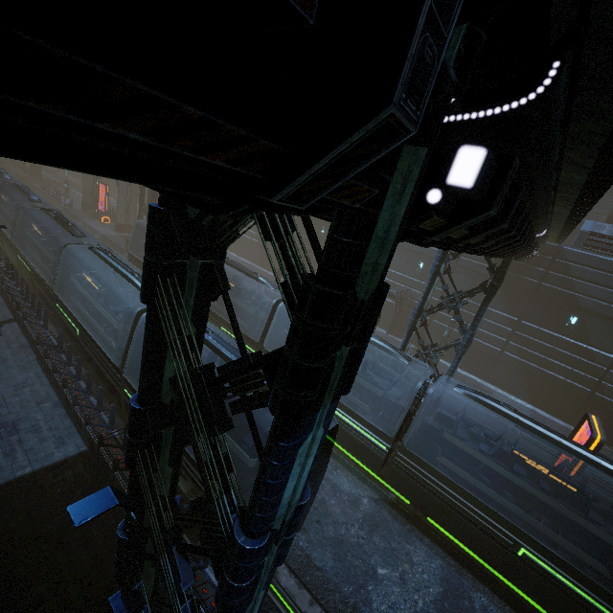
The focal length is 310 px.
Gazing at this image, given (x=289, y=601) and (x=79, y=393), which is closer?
(x=289, y=601)

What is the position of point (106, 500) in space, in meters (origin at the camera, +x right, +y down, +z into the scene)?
(-2.82, 2.74, 4.33)

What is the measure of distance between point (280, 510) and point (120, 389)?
11.6 metres

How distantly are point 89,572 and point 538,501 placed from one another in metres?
14.6

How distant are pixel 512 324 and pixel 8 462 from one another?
98.4 ft

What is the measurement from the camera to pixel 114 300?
44.6 feet

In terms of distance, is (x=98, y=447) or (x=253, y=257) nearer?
(x=98, y=447)

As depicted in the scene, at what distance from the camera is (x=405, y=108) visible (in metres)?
1.12

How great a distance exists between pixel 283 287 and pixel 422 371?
80.5 ft

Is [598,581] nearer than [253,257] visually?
Yes

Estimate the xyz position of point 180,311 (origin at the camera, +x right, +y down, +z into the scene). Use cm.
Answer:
(-170, 7, 413)

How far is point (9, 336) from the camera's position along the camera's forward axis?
15.3 metres

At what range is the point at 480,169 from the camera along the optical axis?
106 inches

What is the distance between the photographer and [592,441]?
11992mm

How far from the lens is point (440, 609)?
1029cm

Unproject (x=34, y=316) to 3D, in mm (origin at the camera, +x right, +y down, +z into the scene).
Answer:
(-14881, 551, 16797)

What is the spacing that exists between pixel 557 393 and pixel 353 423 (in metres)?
19.5

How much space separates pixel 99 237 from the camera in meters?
35.4

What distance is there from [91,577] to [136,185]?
3910 cm

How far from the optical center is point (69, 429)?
1148 cm

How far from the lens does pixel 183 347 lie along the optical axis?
3873mm

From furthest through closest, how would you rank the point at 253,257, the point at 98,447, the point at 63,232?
the point at 253,257, the point at 63,232, the point at 98,447

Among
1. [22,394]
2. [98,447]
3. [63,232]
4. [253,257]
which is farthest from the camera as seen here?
[253,257]
